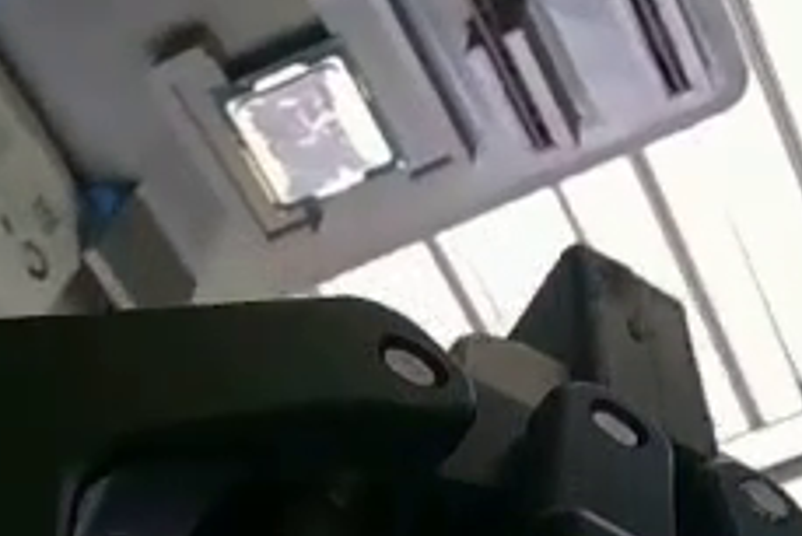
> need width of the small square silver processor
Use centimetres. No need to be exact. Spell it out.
three centimetres
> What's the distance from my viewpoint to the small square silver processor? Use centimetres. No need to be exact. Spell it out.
thirty-five centimetres
